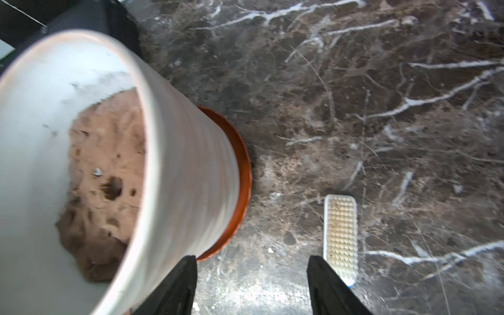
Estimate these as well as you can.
Compute the distance along the gripper's forward axis from the finger tips to the white brush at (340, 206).
1: 6.4 centimeters 2: 4.0 centimeters 3: 2.5 centimeters 4: 10.3 centimeters
4
left or right of the jaws: the white brush
1: right 2: left
1
